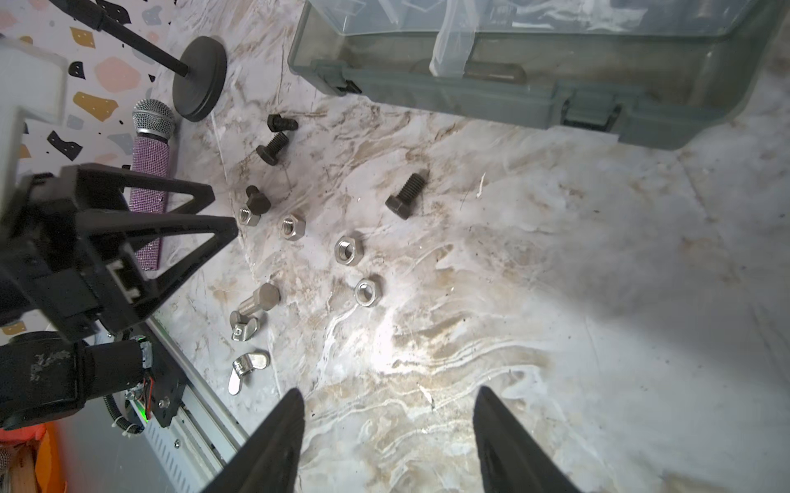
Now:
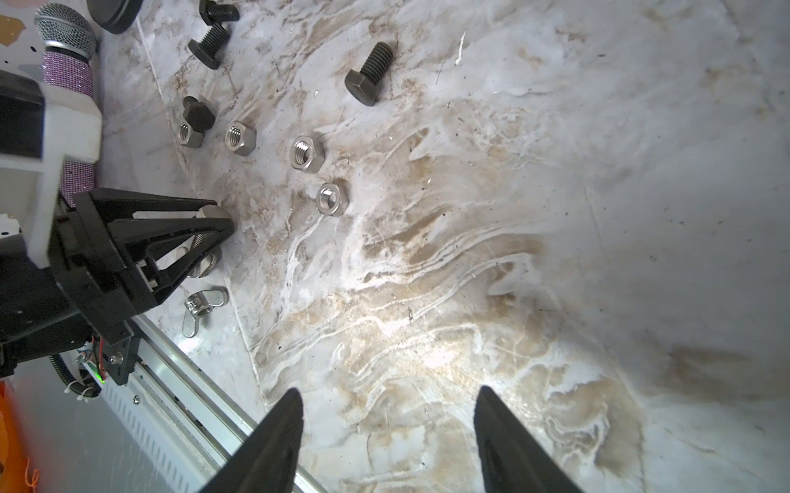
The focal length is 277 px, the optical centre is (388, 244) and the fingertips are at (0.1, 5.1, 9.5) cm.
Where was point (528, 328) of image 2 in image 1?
[536, 433]
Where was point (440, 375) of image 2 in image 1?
[457, 464]
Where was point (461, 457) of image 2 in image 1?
out of view
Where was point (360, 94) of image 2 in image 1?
[397, 213]
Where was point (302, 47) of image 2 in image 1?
[349, 160]
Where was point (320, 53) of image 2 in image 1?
[364, 168]
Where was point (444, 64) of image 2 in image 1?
[467, 195]
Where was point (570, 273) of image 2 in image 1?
[573, 390]
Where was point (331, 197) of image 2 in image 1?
[367, 290]
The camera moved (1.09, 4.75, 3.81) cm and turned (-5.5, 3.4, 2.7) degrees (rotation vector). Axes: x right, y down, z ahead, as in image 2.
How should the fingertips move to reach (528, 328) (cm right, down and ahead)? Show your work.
In image 1: (536, 433)
Lens distortion: small, but non-square pixels can throw off triangulation
Depth by eye ~ 15.4 cm
Right of the camera ~ 7.7 cm
Down from the camera ~ 4.4 cm
Offset = (right, down, depth) - fingertips = (7.7, 4.4, 15.4) - (0.1, 5.1, 9.5) = (7.6, -0.7, 5.9) cm
Between the fingers? no
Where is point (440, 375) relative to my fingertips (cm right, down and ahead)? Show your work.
In image 1: (457, 464)
Lens distortion: small, but non-square pixels can throw off triangulation
Depth by eye ~ 17.5 cm
Right of the camera ~ 3.2 cm
Down from the camera ~ 7.7 cm
Offset = (right, down, depth) - fingertips = (3.2, 7.7, 17.5) - (0.1, 5.1, 9.5) = (3.1, 2.6, 8.0) cm
Between the fingers? no
